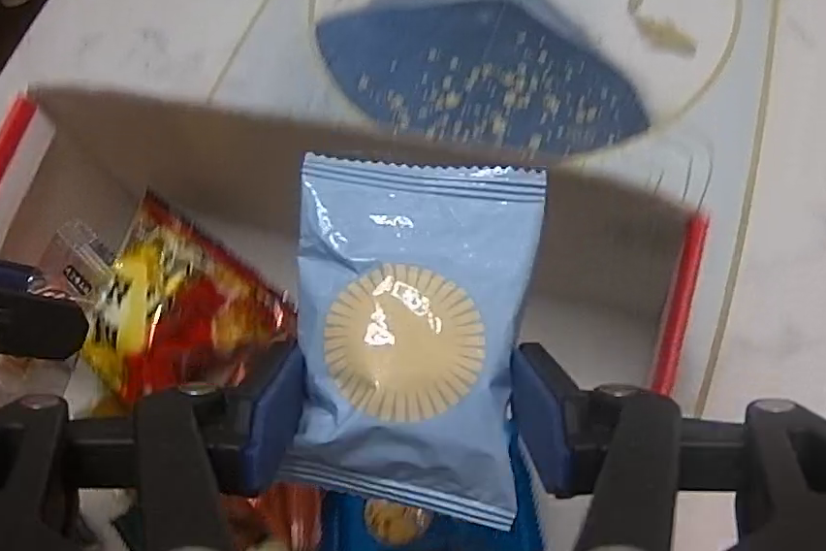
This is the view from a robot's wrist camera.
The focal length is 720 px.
How long is the pale blue packet at pixel (415, 263) from one end to the other?
~0.071 m.
0.02 m of clearance, enough for the pale blue packet at pixel (415, 263)? (yes/no)
No.
